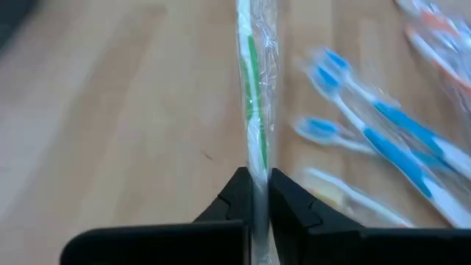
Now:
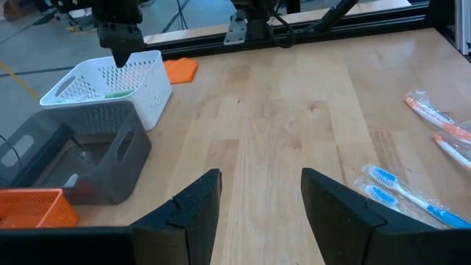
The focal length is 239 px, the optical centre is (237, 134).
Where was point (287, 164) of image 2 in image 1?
[221, 40]
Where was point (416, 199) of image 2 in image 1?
[365, 92]
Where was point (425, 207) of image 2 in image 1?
[372, 103]
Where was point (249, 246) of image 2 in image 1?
[148, 128]
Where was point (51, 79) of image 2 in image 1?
out of view
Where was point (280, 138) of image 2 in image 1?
[220, 10]
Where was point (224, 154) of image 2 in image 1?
[142, 21]
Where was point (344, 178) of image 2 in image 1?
[286, 63]
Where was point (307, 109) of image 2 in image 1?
out of view
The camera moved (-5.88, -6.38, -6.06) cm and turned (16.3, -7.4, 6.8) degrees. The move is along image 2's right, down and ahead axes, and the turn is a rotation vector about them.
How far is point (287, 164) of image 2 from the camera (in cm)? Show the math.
Match in image 1: (221, 40)
Lens distortion: small
Corrected for the turn = (221, 40) rotated by (-16.3, 7.4, -6.8) degrees = (246, 113)
Shift in y = 113 − 164 = -51 px
Pixels from centre = 113 − 134 = -21 px
Depth = (focal length × move down − pixels from centre × move ahead) ÷ shift = (239 × (-6.38) − (-21) × (-6.06)) ÷ (-51) = (-1524.82 − 127.26) ÷ (-51) = -1652.08 ÷ (-51) = 32.4 cm
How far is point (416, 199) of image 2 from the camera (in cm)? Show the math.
Match in image 1: (365, 92)
Lens distortion: small
Corrected for the turn = (365, 92) rotated by (-16.3, 7.4, -6.8) degrees = (403, 142)
Shift in y = 142 − 199 = -57 px
Pixels from centre = 142 − 134 = 8 px
Depth = (focal length × move down − pixels from centre × move ahead) ÷ shift = (239 × (-6.38) − 8 × (-6.06)) ÷ (-57) = (-1524.82 − (-48.48)) ÷ (-57) = -1476.34 ÷ (-57) = 25.9 cm
